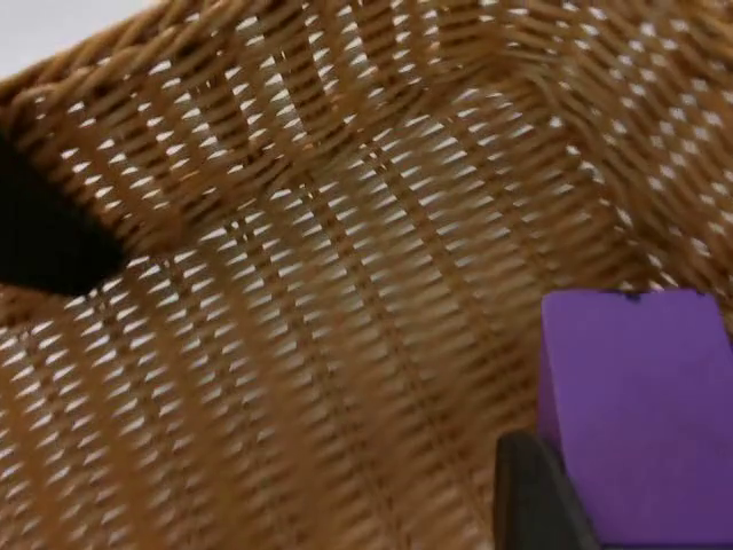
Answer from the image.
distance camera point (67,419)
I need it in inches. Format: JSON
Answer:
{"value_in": 9.0}
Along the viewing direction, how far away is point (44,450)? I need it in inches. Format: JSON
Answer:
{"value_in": 8.9}
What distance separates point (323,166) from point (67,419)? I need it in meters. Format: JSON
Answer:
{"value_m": 0.118}
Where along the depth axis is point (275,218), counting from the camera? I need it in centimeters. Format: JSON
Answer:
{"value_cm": 23.7}
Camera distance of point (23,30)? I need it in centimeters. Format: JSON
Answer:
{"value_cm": 38.0}
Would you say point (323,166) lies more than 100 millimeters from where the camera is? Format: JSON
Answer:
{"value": true}
